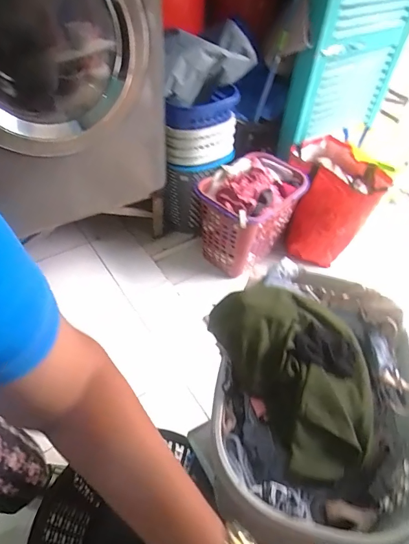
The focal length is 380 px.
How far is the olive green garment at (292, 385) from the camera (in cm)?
59.0
